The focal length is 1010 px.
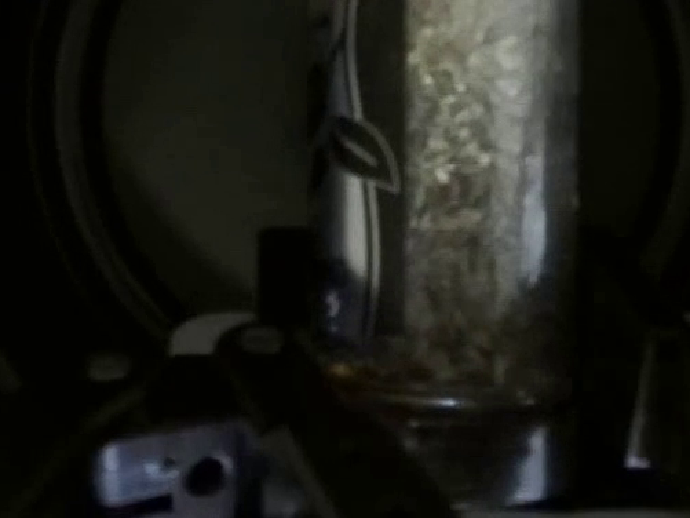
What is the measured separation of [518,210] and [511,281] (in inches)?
0.42

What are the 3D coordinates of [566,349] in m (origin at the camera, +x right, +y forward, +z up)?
(0.033, 0.158, -0.013)

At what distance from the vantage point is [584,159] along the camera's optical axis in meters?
0.201

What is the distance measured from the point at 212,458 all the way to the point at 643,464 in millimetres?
60

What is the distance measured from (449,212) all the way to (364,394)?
0.098 ft

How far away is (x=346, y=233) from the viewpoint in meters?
0.155

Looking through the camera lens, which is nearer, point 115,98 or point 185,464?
point 185,464

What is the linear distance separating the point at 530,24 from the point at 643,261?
0.064 metres

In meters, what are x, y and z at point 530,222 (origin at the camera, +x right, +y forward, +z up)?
(0.028, 0.155, 0.006)

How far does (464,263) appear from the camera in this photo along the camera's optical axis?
15.2cm

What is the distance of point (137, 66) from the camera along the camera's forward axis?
19.5cm

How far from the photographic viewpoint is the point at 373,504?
9.2 cm

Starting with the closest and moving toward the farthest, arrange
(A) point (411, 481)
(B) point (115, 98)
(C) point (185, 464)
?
1. (A) point (411, 481)
2. (C) point (185, 464)
3. (B) point (115, 98)

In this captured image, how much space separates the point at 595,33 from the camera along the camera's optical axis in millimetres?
199

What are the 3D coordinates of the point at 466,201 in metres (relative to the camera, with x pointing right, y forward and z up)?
(0.018, 0.152, 0.009)

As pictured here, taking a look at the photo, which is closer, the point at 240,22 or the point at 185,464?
the point at 185,464

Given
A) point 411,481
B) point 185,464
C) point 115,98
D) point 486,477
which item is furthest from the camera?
point 115,98

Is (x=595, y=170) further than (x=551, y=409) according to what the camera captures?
Yes

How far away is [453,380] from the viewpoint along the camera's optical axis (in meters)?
0.152

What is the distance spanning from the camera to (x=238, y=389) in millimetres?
116

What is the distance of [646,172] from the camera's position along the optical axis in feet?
0.658

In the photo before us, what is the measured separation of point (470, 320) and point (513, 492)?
0.083 ft

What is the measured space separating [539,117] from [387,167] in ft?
0.082
